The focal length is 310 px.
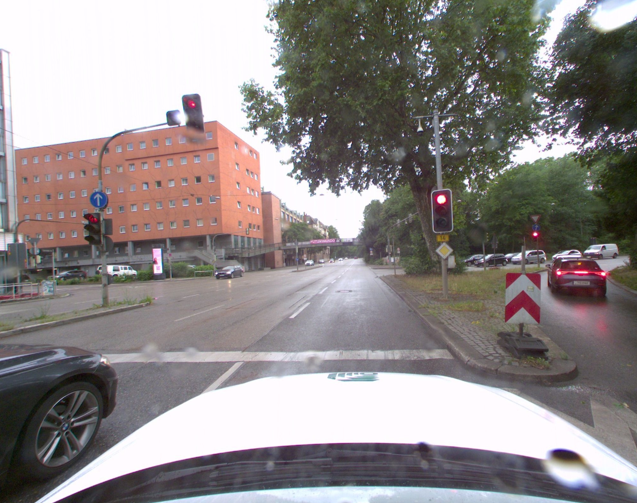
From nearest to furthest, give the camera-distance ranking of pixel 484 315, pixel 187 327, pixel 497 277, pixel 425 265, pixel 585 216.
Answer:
pixel 484 315
pixel 187 327
pixel 497 277
pixel 425 265
pixel 585 216

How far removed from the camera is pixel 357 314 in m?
8.35

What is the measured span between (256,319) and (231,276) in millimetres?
27475

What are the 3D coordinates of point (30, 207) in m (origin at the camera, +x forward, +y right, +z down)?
(69.70, -58.54, -8.73)

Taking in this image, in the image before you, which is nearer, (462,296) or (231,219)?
(462,296)

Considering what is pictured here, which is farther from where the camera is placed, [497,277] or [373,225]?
[373,225]

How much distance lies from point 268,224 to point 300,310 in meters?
72.5

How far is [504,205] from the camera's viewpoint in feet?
171

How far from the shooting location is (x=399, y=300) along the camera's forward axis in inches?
410

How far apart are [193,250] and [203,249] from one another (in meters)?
6.00

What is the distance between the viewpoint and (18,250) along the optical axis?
2090 cm

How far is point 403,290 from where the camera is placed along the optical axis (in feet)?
40.6

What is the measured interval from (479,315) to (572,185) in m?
66.6

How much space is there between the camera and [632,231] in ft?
58.8

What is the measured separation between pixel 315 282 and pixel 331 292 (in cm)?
667

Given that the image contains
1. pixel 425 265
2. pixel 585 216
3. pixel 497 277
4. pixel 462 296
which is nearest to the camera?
pixel 462 296

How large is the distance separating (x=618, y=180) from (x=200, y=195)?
58582mm

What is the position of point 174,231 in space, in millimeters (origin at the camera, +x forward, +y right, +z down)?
(60924, -26688, -3632)

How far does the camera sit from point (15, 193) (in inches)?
1035

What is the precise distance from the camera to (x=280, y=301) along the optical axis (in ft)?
37.9

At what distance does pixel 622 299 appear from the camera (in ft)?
31.8

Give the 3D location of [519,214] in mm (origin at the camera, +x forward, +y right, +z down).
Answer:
(49322, 34338, -6152)

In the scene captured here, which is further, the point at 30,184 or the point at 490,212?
the point at 30,184
